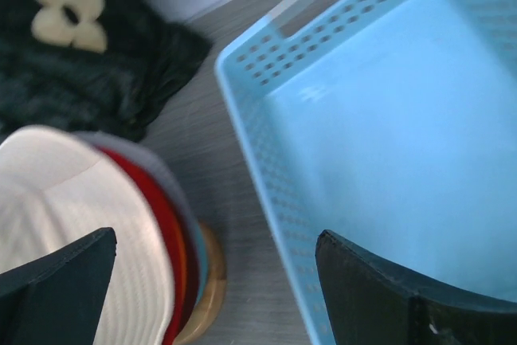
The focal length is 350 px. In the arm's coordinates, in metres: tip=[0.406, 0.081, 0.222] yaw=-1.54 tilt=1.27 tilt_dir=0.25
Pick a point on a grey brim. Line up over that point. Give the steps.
Grey brim: pixel (158, 170)
Where the gripper would land: (346, 274)
Offset right in the image ≈ -0.130 m
Offset up in the image ≈ 0.094 m
Image right, in the arm's axes = (cos(yaw), sin(yaw)) = (cos(-1.54), sin(-1.54)) = (0.031, -1.000)
Image up, in the arm's axes = (-sin(yaw), cos(yaw)) = (1.000, 0.031)
Move = offset right × image right + offset up × image up = -0.130 × (0.031, -1.000) + 0.094 × (1.000, 0.031) = (0.090, 0.133) m
Target = tip + move = (0.406, 0.081) + (0.090, 0.133) = (0.496, 0.214) m
Length of the move = √(0.090² + 0.133²) = 0.161 m
Already lined up (within 0.02 m)? 0.161 ≥ 0.02, so no
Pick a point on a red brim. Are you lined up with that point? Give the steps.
Red brim: pixel (165, 213)
Where the gripper would land: (346, 274)
Offset right in the image ≈ -0.111 m
Offset up in the image ≈ 0.046 m
Image right, in the arm's axes = (cos(yaw), sin(yaw)) = (cos(-1.54), sin(-1.54)) = (0.031, -1.000)
Image up, in the arm's axes = (-sin(yaw), cos(yaw)) = (1.000, 0.031)
Move = offset right × image right + offset up × image up = -0.111 × (0.031, -1.000) + 0.046 × (1.000, 0.031) = (0.043, 0.112) m
Target = tip + move = (0.406, 0.081) + (0.043, 0.112) = (0.449, 0.193) m
Length of the move = √(0.043² + 0.112²) = 0.120 m
Lined up (within 0.02 m)? 0.120 ≥ 0.02, so no
